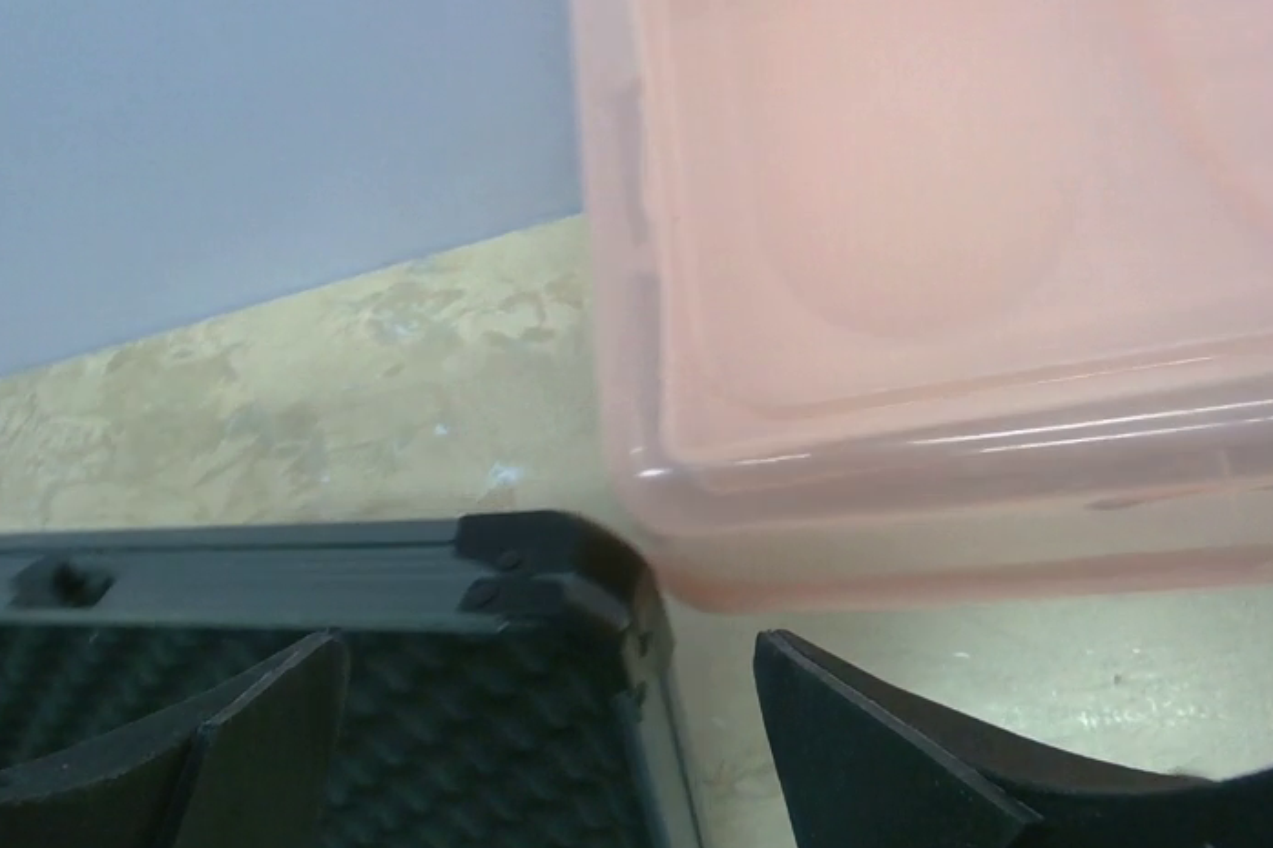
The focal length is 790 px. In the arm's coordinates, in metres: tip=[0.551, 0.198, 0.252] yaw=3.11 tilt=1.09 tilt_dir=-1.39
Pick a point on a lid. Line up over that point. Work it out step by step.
Lid: at (954, 210)
Where the gripper would land: (625, 657)
Error right in the image ≈ 0.082 m
Error up in the image ≈ 0.085 m
Image right, in the arm's axes = (cos(yaw), sin(yaw)) = (cos(3.11), sin(3.11)) = (-1.000, 0.032)
Image up, in the arm's axes = (-sin(yaw), cos(yaw)) = (-0.032, -1.000)
Move = error right * image right + error up * image up = 0.082 * (-1.000, 0.032) + 0.085 * (-0.032, -1.000) = (-0.085, -0.082) m
Target = tip + move = (0.551, 0.198) + (-0.085, -0.082) = (0.466, 0.116) m
Length of the move = sqrt((-0.085)^2 + (-0.082)^2) = 0.118 m
Lined up before the move (within 0.02 m)? 0.118 >= 0.02, so no
